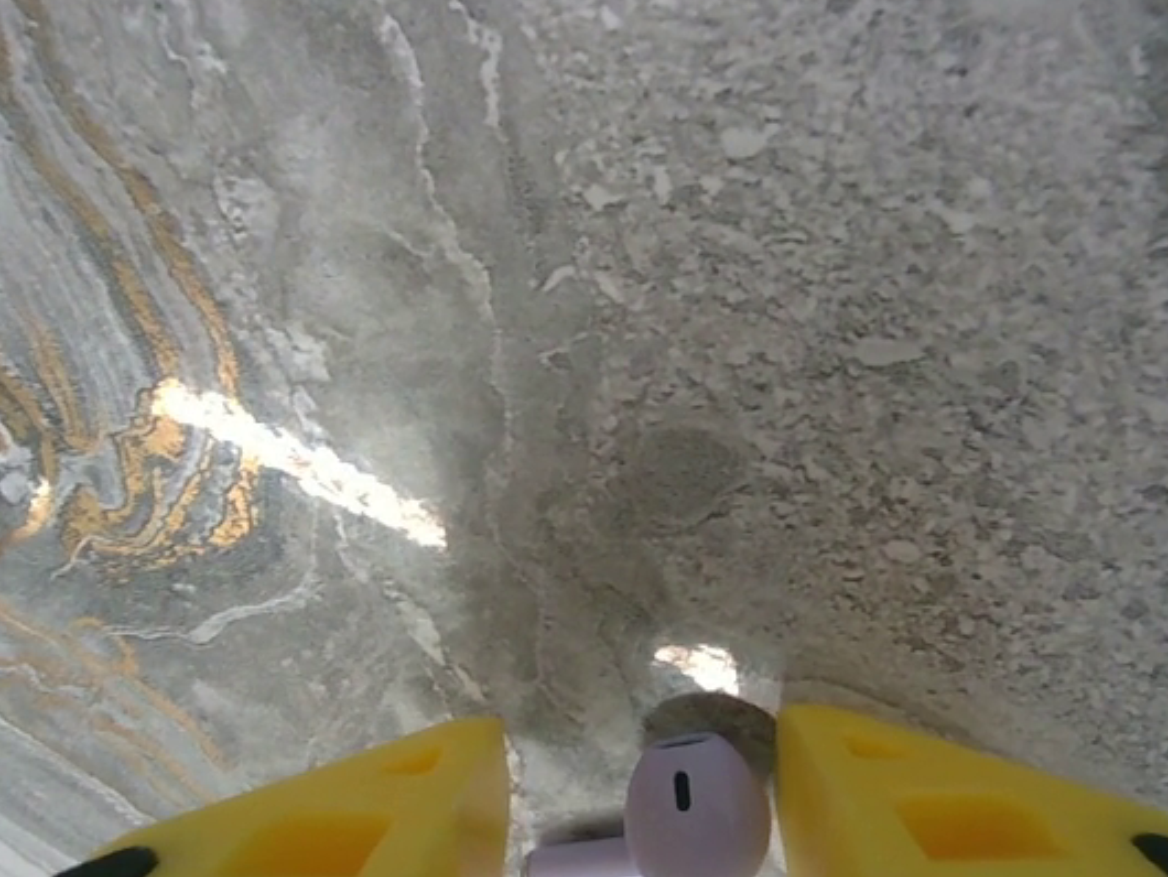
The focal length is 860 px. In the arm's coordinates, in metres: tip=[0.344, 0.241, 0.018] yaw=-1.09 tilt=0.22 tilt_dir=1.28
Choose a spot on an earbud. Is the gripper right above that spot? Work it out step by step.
Earbud: pixel (695, 842)
Where the gripper would land: (640, 749)
Gap right in the image ≈ 0.007 m
Gap up in the image ≈ -0.006 m
Image right, in the arm's axes = (cos(yaw), sin(yaw)) = (cos(-1.09), sin(-1.09)) = (0.462, -0.887)
Image up, in the arm's axes = (-sin(yaw), cos(yaw)) = (0.887, 0.462)
Move = gap right × image right + gap up × image up = 0.007 × (0.462, -0.887) + (-0.006) × (0.887, 0.462) = (-0.002, -0.009) m
New position = tip + move = (0.344, 0.241) + (-0.002, -0.009) = (0.342, 0.232) m
Distance to move = √((-0.002)² + (-0.009)²) = 0.009 m
Lined up (within 0.02 m)? 0.009 < 0.02, so yes
